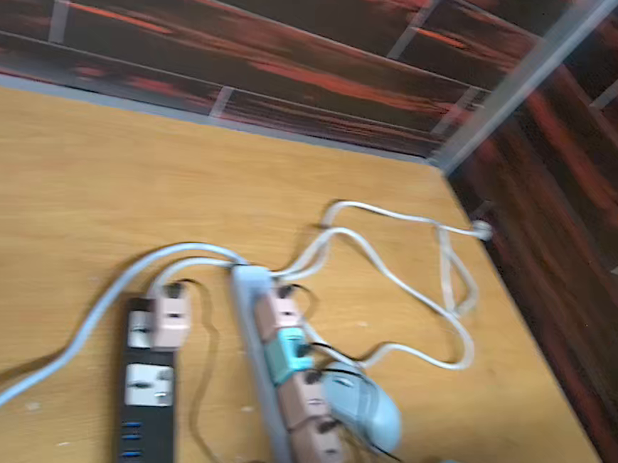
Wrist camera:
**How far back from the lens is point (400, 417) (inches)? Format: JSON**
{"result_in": 22.3}

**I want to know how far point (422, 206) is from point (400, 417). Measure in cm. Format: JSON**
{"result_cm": 40.9}

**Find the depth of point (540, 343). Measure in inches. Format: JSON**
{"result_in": 33.0}

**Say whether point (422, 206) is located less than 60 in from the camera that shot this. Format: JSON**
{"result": true}

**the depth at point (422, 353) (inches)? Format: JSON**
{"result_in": 25.6}

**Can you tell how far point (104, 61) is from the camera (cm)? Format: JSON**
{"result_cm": 58.5}

